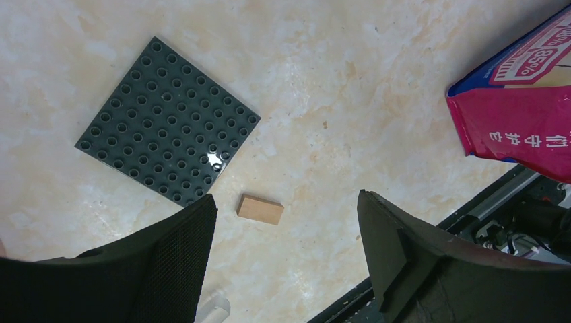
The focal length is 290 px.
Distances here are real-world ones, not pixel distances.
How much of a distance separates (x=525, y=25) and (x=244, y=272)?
521mm

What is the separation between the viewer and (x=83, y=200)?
0.287 metres

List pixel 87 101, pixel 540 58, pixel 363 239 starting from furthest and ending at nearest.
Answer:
pixel 540 58, pixel 87 101, pixel 363 239

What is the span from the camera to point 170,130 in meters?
0.291

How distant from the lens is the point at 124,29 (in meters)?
0.267

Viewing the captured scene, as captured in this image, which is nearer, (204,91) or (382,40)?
(204,91)

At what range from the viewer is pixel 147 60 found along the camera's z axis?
27.1cm

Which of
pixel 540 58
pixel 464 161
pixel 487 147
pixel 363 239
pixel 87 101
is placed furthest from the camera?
pixel 464 161

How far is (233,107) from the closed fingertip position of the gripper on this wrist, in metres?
0.183

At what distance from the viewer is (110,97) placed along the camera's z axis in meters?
0.269

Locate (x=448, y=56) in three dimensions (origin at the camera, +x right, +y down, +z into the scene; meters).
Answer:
(0.212, -0.140, 0.385)

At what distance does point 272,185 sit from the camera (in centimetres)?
34.7

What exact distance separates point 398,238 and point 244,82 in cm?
25.6

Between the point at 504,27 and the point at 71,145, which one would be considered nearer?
the point at 71,145

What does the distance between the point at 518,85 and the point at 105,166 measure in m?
0.447

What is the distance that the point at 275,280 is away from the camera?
14.89 inches

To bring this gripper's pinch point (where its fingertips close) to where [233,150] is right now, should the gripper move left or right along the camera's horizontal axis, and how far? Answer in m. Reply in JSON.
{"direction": "left", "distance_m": 0.061}

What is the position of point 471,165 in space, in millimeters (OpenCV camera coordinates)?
(278, 7, 443)

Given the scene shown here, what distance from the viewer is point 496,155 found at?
1.263 ft

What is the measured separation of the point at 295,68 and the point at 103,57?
18.8 cm

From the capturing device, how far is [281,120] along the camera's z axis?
1.092 ft

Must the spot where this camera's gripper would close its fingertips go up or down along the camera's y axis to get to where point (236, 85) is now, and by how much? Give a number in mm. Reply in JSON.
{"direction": "up", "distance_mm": 100}

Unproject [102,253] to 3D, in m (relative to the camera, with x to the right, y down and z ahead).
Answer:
(-0.048, 0.023, 0.073)

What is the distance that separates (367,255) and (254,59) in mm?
244

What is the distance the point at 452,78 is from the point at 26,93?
1.570 ft

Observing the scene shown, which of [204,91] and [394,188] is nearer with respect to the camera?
[204,91]

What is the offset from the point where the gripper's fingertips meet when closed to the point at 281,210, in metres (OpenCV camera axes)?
(-0.011, 0.038, 0.195)
